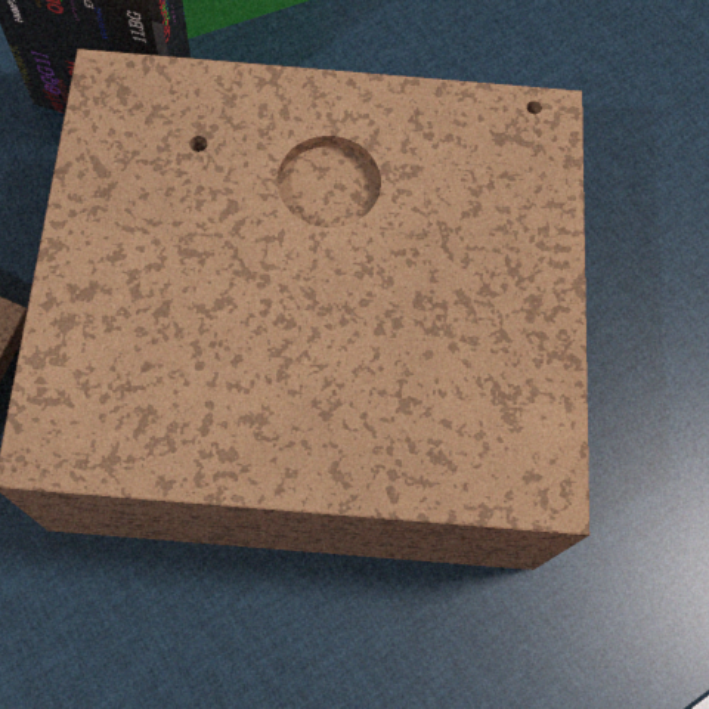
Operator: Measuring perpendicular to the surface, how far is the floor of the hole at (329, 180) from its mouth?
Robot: 7 mm
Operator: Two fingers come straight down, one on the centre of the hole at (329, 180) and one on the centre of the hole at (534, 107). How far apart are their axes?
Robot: 78 mm
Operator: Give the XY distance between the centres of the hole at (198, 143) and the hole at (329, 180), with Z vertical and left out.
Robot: 46 mm
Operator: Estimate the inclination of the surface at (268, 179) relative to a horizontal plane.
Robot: 0 degrees
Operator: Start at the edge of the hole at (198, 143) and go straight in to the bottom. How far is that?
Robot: 9 mm
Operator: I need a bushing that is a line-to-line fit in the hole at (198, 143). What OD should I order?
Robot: 6 mm
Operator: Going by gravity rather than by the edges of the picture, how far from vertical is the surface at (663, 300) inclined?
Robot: 90 degrees
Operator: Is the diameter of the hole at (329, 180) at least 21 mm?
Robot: yes
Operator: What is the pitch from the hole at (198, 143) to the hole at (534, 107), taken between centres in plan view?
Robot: 118 mm
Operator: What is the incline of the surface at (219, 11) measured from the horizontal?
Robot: 90 degrees
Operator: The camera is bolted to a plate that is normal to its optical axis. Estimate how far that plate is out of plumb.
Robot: 70 degrees
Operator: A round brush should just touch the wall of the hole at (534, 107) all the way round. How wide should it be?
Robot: 6 mm
